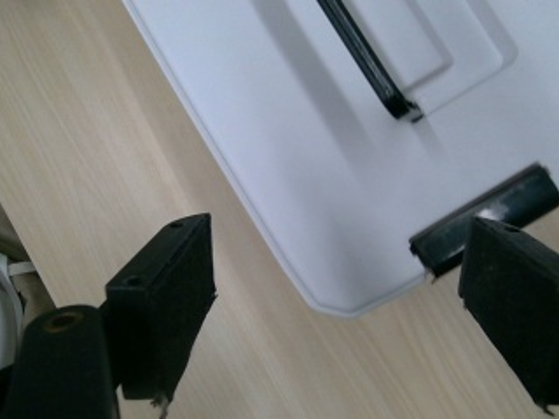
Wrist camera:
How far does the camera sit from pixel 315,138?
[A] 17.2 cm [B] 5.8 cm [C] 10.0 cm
A

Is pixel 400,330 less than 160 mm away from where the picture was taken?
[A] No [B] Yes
A

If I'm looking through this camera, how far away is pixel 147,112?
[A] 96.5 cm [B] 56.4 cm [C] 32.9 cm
C

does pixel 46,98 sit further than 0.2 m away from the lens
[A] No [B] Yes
B

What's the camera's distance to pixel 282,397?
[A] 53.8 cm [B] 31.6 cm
B

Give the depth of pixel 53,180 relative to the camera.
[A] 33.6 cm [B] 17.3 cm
A

